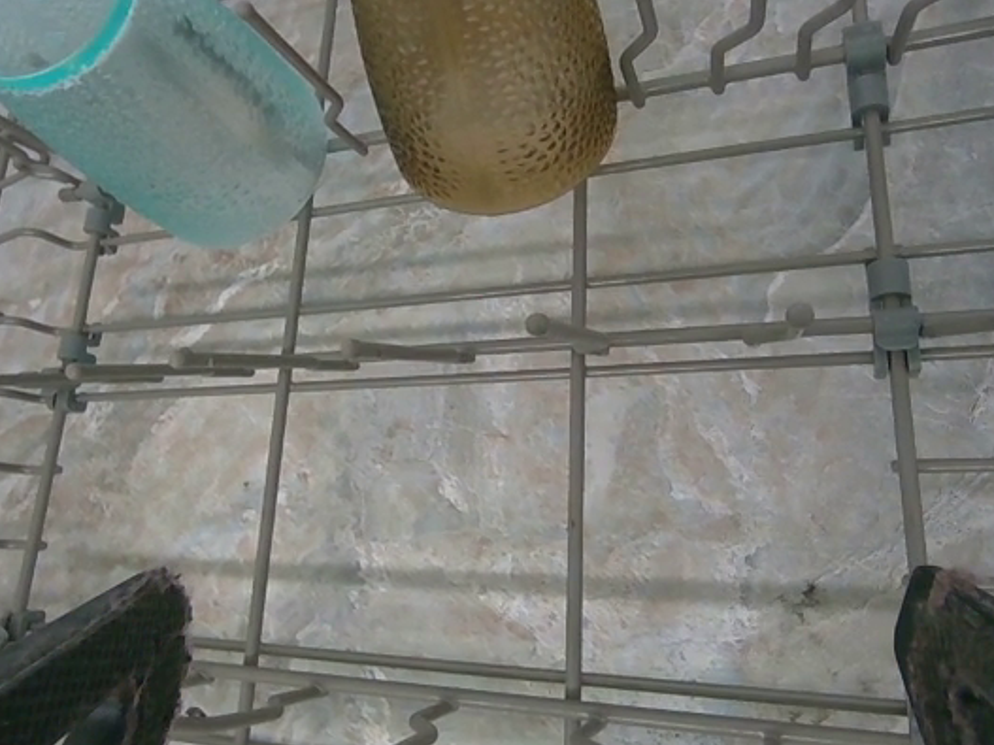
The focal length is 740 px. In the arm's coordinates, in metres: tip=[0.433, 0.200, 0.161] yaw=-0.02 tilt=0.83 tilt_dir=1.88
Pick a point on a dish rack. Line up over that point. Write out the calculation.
Dish rack: at (896, 338)
Going straight down, the gripper lands at: (701, 595)
Error right in the image ≈ 0.061 m
Error up in the image ≈ 0.063 m
Image right, in the arm's axes = (cos(yaw), sin(yaw)) = (cos(-0.02), sin(-0.02)) = (1.000, -0.020)
Image up, in the arm's axes = (-sin(yaw), cos(yaw)) = (0.020, 1.000)
Move = error right × image right + error up × image up = 0.061 × (1.000, -0.020) + 0.063 × (0.020, 1.000) = (0.062, 0.062) m
Target = tip + move = (0.433, 0.200) + (0.062, 0.062) = (0.495, 0.262) m
Length of the move = √(0.062² + 0.062²) = 0.088 m
Lined up before moving (within 0.02 m)? 0.088 ≥ 0.02, so no
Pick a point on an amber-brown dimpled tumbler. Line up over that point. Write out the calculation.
Amber-brown dimpled tumbler: at (476, 17)
Going straight down, the gripper lands at: (701, 595)
Error right in the image ≈ -0.026 m
Error up in the image ≈ 0.130 m
Image right, in the arm's axes = (cos(yaw), sin(yaw)) = (cos(-0.02), sin(-0.02)) = (1.000, -0.020)
Image up, in the arm's axes = (-sin(yaw), cos(yaw)) = (0.020, 1.000)
Move = error right × image right + error up × image up = -0.026 × (1.000, -0.020) + 0.130 × (0.020, 1.000) = (-0.023, 0.131) m
Target = tip + move = (0.433, 0.200) + (-0.023, 0.131) = (0.410, 0.331) m
Length of the move = √((-0.023)² + 0.131²) = 0.133 m
Lined up before moving (within 0.02 m)? 0.133 ≥ 0.02, so no
